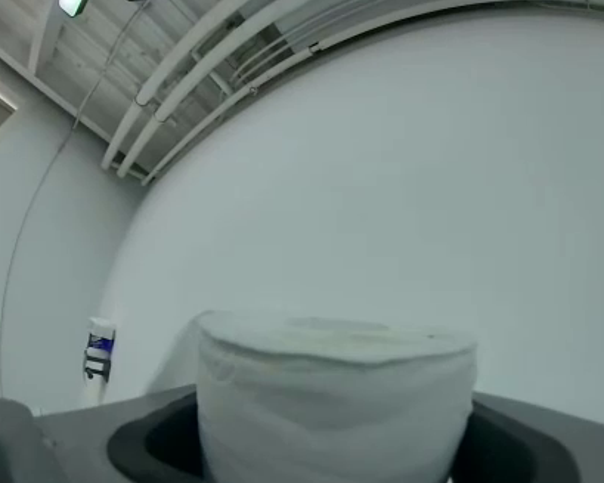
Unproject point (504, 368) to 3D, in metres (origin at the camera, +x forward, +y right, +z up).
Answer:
(0.140, 0.193, -0.116)

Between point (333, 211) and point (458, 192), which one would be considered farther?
point (333, 211)

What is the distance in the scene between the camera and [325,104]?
652 mm

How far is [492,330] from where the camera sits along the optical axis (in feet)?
0.541

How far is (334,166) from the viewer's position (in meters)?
0.448

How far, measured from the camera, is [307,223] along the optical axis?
40.1cm

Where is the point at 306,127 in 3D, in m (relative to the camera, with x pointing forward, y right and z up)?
(0.623, 0.008, 0.327)

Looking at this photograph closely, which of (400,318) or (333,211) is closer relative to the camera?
(400,318)

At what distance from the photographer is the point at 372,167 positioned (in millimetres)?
383

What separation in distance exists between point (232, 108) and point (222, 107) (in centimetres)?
6.9

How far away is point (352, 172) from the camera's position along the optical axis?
0.406 metres

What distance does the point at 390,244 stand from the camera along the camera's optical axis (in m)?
0.286

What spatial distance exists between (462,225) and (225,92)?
1.480 meters

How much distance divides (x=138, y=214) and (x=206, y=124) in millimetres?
913

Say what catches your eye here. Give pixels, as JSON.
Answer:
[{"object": "roll", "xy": [337, 464]}]

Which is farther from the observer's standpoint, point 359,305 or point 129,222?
point 129,222

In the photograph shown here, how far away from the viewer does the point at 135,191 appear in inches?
76.01

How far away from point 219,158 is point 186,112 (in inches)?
44.07
